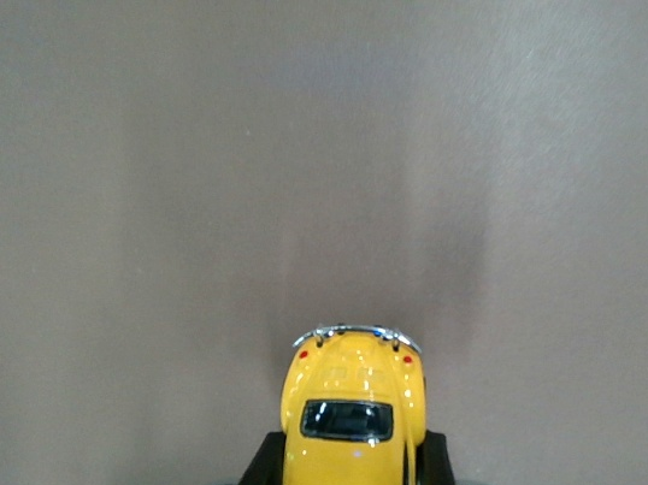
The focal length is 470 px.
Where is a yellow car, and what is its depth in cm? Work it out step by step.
Position in the image: (354, 388)
Opposite edges: (286, 451), (414, 451)
Size in pixels = 414 - 286 = 128 px
Actual size ≈ 3.7 cm
Depth = focal length × actual size / size in pixels = 470 × 3.7 / 128 = 13.6 cm
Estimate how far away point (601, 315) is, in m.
0.17
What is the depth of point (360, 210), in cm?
17.3
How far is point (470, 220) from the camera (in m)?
0.17
